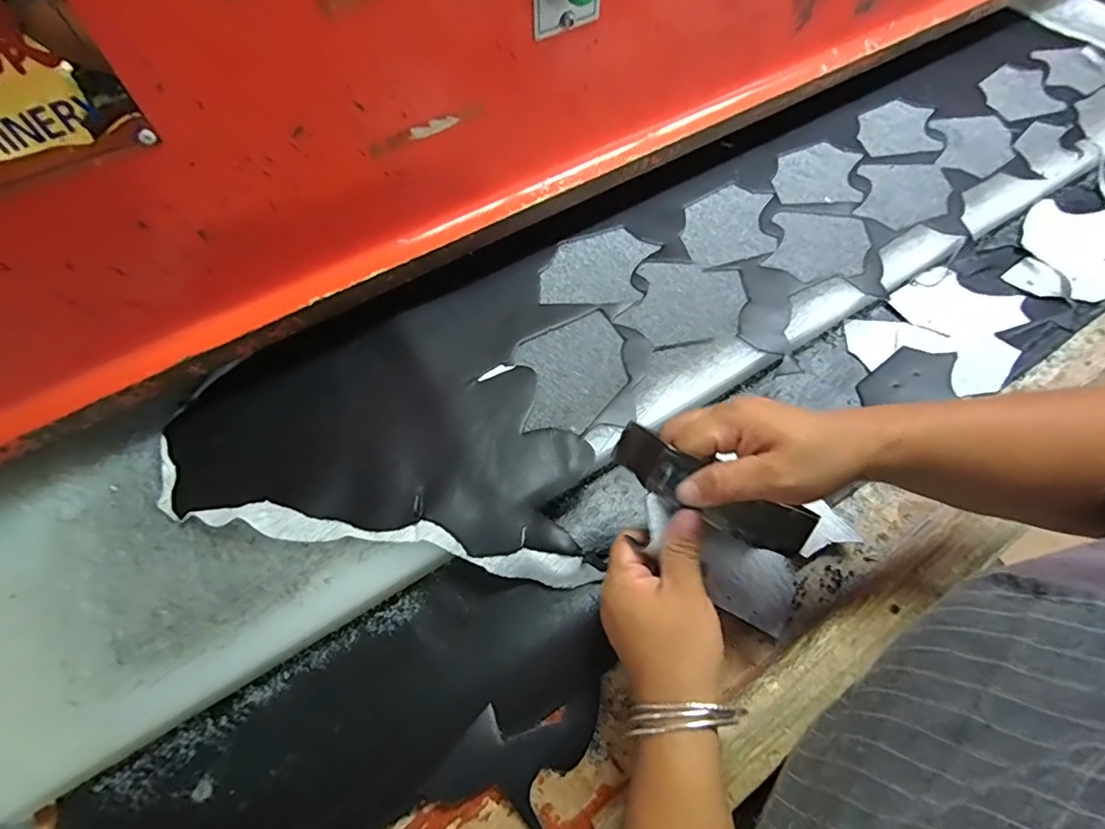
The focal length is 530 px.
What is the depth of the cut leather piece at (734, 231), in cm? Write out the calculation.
Edge pixels: (681, 238), (775, 238)
Actual size ≈ 10.5 cm
Apparent size = 775 − 681 = 94 px
Distance from the camera = focal length × actual size / apparent size = 530 × 10.5 / 94 = 59.2 cm
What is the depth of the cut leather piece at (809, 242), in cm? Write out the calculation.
Edge pixels: (764, 260), (862, 271)
Actual size ≈ 10.7 cm
Apparent size = √((862 − 764)² + (271 − 260)²) = 99 px
Distance from the camera = focal length × actual size / apparent size = 530 × 10.7 / 99 = 57.3 cm
